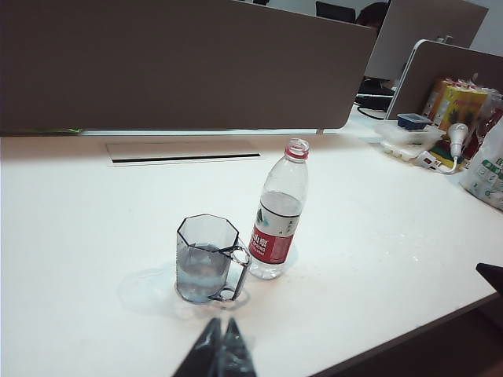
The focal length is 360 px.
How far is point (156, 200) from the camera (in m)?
0.69
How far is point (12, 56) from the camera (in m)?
0.70
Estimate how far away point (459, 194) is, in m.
1.03
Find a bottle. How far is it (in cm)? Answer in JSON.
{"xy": [285, 186], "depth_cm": 48.8}
